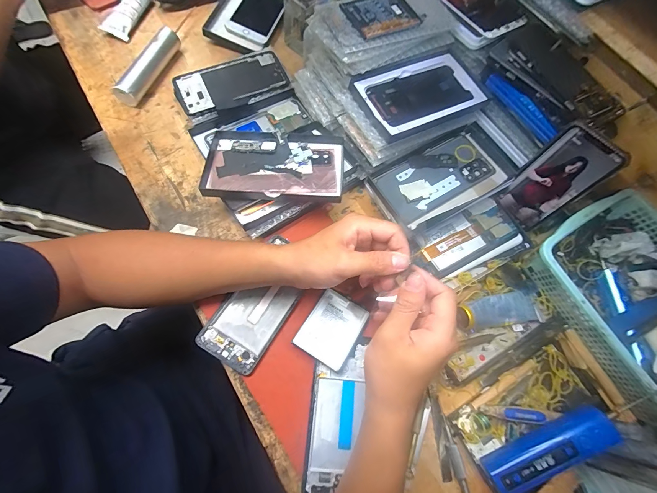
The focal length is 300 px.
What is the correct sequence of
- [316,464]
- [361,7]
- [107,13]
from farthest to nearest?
1. [107,13]
2. [361,7]
3. [316,464]

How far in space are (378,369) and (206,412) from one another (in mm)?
313

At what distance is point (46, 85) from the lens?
1.782 ft

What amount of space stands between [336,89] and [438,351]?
13.63 inches

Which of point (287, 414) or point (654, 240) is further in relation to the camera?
point (654, 240)

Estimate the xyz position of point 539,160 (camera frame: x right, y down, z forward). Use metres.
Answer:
(0.269, -0.110, 0.386)

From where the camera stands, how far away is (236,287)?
33.2cm

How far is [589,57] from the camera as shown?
0.375 meters

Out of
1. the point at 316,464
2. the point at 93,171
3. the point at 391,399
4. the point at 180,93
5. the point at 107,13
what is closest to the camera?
the point at 391,399

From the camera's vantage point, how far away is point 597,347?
0.362 m

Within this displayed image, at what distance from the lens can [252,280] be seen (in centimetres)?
32.2

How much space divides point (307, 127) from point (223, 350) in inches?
12.75

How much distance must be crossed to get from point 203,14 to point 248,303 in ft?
1.707

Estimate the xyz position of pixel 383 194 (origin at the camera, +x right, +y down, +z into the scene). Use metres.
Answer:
(0.071, -0.067, 0.389)

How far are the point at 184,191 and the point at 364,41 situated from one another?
0.300m

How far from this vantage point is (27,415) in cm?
23.6

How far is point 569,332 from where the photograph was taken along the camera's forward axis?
1.256ft

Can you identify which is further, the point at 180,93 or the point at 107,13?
the point at 107,13

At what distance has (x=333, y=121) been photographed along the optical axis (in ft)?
1.411

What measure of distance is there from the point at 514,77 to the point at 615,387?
398 mm

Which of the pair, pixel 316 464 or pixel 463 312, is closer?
pixel 316 464

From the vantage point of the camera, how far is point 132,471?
0.294 metres

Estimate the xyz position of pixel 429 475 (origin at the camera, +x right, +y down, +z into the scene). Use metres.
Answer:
(0.110, 0.251, 0.332)
